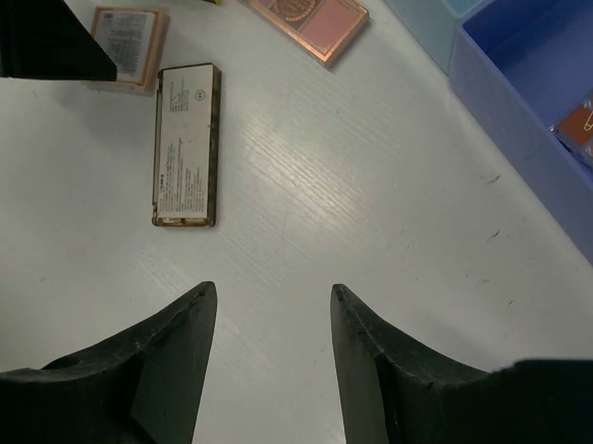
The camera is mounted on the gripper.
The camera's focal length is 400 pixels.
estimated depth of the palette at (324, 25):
288 millimeters
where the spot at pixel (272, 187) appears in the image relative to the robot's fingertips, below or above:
Above
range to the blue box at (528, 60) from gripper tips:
231 millimeters
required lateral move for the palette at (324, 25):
Right
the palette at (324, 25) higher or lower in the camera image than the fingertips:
Higher
